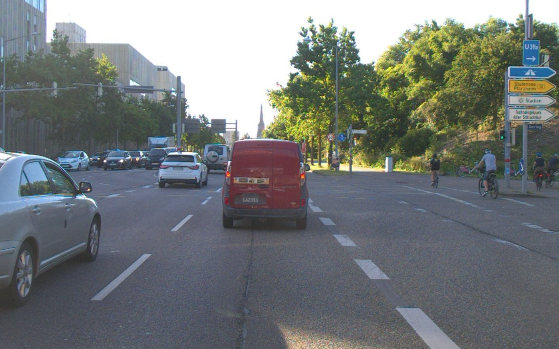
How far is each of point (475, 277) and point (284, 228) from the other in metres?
5.24

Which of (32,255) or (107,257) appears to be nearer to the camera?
(32,255)

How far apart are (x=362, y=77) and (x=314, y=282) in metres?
46.9

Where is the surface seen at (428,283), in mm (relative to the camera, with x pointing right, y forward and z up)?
(1768, 7757, -1237)

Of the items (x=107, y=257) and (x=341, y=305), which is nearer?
(x=341, y=305)

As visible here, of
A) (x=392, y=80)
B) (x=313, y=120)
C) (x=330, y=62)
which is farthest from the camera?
(x=392, y=80)

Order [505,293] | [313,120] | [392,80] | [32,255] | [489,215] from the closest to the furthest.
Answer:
[32,255] < [505,293] < [489,215] < [313,120] < [392,80]

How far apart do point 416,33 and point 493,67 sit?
89.8 feet

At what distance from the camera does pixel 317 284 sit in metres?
7.59

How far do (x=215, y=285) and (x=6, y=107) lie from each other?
185 ft

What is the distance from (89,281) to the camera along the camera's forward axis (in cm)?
755

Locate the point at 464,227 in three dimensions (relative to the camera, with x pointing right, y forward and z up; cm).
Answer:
(394, 1385, -107)

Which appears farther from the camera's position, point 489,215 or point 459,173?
point 459,173

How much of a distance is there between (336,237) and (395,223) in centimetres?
302

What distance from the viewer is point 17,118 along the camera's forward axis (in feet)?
193

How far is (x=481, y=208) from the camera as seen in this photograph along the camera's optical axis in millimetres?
18041

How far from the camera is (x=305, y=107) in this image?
55.4 m

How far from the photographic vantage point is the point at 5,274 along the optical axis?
588cm

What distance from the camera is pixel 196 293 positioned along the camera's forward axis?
6.94 meters

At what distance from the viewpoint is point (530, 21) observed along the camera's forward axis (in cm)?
6708

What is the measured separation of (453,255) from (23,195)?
649cm

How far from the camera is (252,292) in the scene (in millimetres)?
7086

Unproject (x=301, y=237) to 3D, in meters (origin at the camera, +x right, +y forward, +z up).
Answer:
(0.40, 11.85, -1.09)
